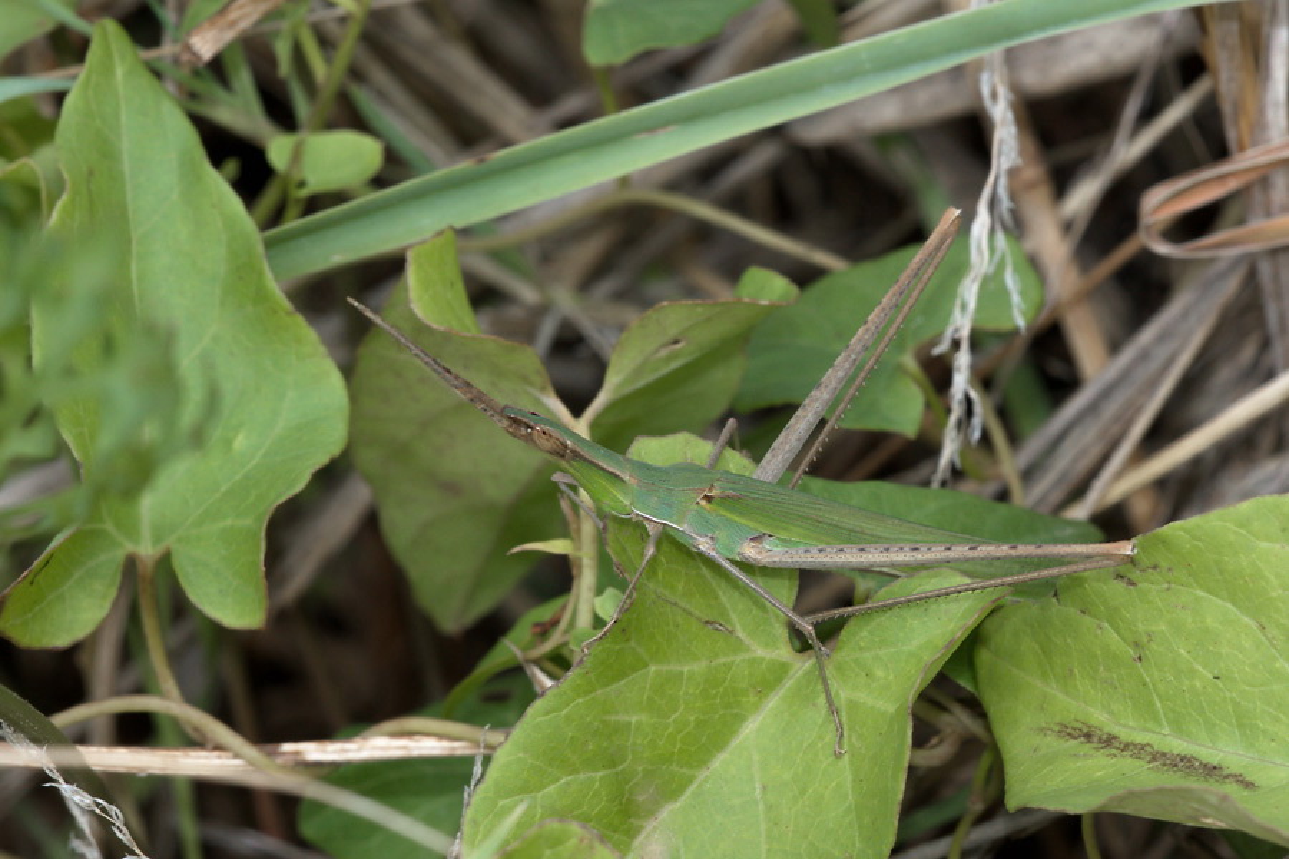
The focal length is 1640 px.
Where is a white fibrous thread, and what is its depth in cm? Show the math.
Pixel: (984, 264)
Endpoints: (941, 483), (1001, 57)
Size in pixels = sqrt((1001 - 941)^2 + (483 - 57)^2) = 430 px
Real size ≈ 3.8 cm
Depth = focal length * real size / size in pixels = 1640 * 3.8 / 430 = 14.5 cm
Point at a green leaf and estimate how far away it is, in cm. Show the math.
Pixel: (451, 448)
Endpoints: (420, 251), (474, 620)
Size in pixels = sqrt((474 - 420)^2 + (620 - 251)^2) = 373 px
Real size ≈ 3.2 cm
Depth = focal length * real size / size in pixels = 1640 * 3.2 / 373 = 14.1 cm
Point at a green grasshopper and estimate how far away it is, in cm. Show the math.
Pixel: (768, 504)
Endpoints: (355, 304), (1123, 561)
Size in pixels = sqrt((1123 - 355)^2 + (561 - 304)^2) = 810 px
Real size ≈ 6.4 cm
Depth = focal length * real size / size in pixels = 1640 * 6.4 / 810 = 13.0 cm
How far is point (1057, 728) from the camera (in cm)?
11.4
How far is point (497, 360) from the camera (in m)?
0.129
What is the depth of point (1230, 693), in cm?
11.1
